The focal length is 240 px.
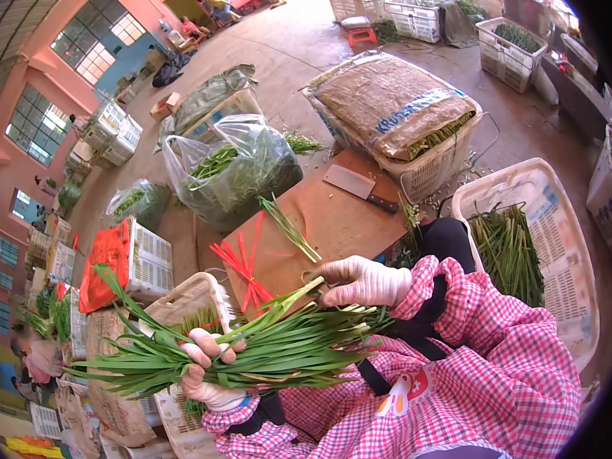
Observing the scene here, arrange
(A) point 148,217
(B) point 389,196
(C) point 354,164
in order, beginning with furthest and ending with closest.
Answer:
(A) point 148,217, (C) point 354,164, (B) point 389,196

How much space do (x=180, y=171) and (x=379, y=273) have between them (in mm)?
996

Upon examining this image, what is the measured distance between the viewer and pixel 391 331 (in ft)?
5.342

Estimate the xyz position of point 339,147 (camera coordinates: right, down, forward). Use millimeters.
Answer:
(189, -441, 1219)

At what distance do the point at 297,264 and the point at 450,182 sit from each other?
78.1cm

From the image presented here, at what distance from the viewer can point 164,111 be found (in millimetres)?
2214

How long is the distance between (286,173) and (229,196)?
26.4 centimetres

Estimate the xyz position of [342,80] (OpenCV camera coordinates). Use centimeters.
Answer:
(16.3, -59.2, 80.0)

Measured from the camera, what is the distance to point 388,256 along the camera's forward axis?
75.9 cm

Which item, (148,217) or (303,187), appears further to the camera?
(148,217)

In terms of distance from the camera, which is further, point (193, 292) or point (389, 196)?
point (193, 292)

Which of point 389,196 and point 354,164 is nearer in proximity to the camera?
point 389,196

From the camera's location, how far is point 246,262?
2.477ft

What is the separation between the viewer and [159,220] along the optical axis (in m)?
1.459

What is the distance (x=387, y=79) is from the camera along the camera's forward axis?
694mm

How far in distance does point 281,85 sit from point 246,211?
1.387m

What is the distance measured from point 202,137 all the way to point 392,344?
1.469 metres

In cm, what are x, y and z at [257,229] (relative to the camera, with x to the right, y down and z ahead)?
(-16.6, 0.2, 79.0)

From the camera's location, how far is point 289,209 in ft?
2.531

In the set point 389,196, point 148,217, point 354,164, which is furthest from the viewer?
point 148,217

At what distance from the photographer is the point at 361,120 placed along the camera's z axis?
68.8cm

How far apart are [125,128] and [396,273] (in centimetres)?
366.4

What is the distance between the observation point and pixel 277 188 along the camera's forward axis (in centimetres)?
100.2
